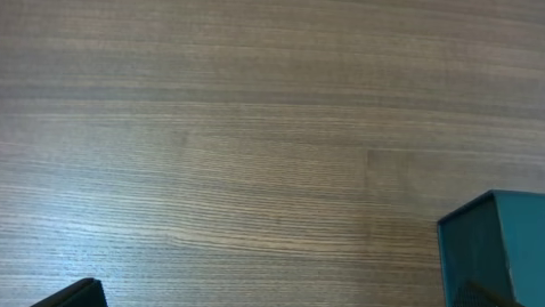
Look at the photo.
distance from camera to the surface at 404,73: 380 millimetres.
the surface at 512,291 camera distance: 212 millimetres.
the surface at 193,138 camera depth: 332 millimetres.
dist the surface at 503,303 to the surface at 512,291: 175 millimetres.
how much farther the surface at 422,26 is than the surface at 389,264: 115 millimetres.
lens-to-surface at 503,303 distance: 74 millimetres.
the surface at 110,146 z distance from camera: 324 millimetres.
